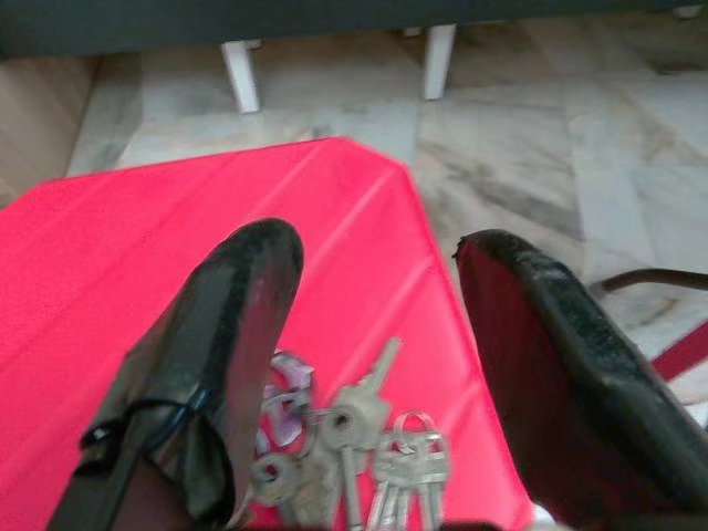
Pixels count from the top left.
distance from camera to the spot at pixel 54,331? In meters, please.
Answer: 0.229 meters
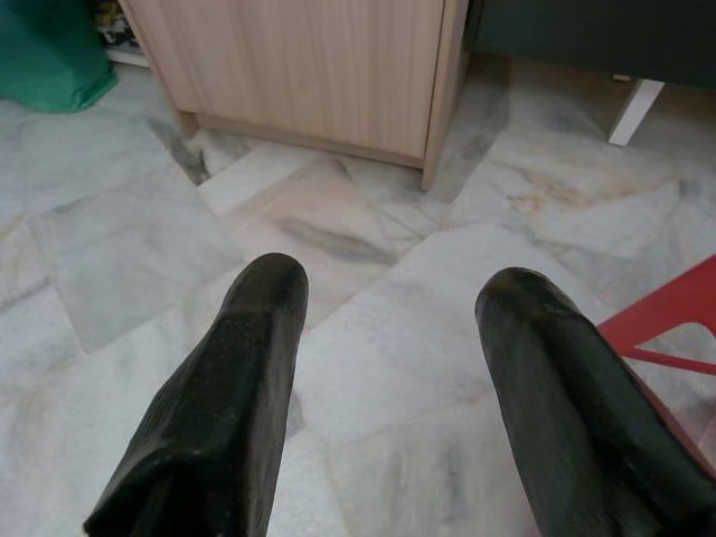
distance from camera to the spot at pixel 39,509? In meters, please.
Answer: 0.642 meters
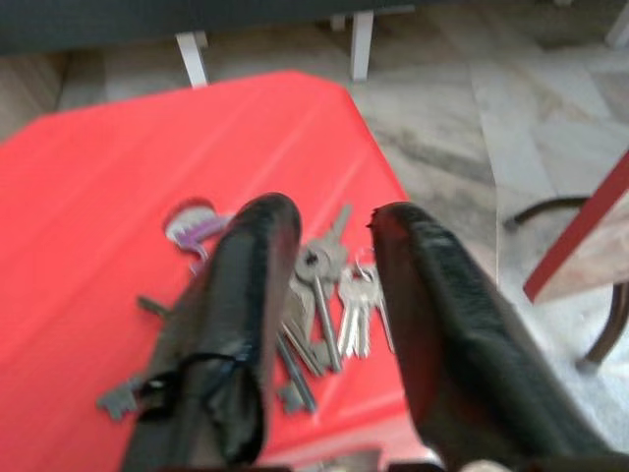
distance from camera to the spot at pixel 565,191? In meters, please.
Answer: 0.799 meters
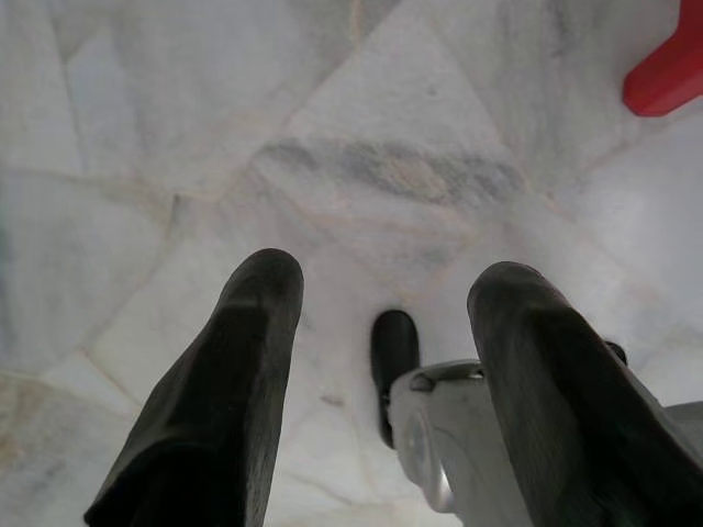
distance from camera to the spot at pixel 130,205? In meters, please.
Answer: 0.671 meters
